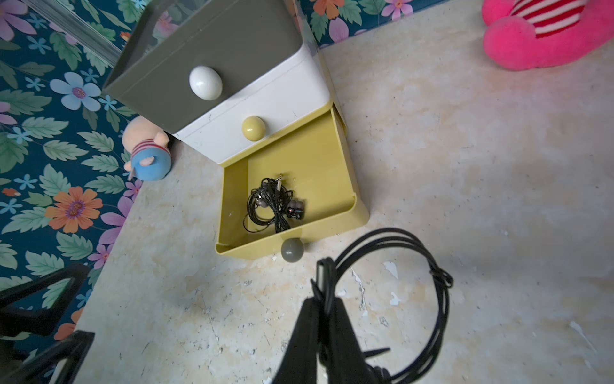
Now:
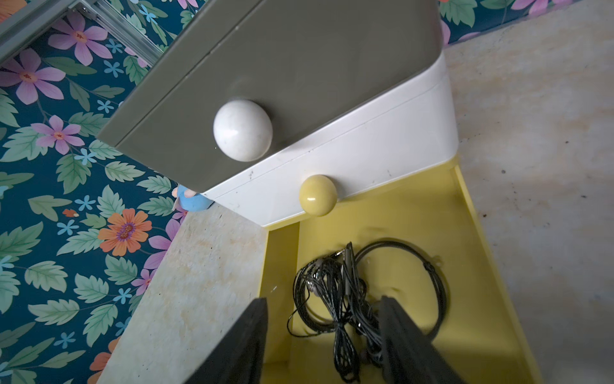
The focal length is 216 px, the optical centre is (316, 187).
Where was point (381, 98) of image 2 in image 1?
[277, 67]
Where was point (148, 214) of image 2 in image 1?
[97, 192]
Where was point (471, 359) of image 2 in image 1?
[342, 210]
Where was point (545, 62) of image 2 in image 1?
[392, 52]
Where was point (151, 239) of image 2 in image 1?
[103, 216]
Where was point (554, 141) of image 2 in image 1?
[389, 98]
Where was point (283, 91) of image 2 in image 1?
[226, 62]
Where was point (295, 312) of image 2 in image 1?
[249, 220]
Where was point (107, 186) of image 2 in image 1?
[49, 165]
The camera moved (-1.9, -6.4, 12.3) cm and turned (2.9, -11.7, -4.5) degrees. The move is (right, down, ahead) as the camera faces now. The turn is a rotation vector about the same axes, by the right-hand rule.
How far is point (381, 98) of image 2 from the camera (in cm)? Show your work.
Match in image 1: (277, 67)
Lens distortion: small, but non-square pixels can throw off triangulation
Depth ≈ 11.0 cm
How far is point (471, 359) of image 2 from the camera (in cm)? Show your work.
Match in image 1: (342, 210)
Lens distortion: small, but non-square pixels can throw off triangulation
Depth ≈ 15.0 cm
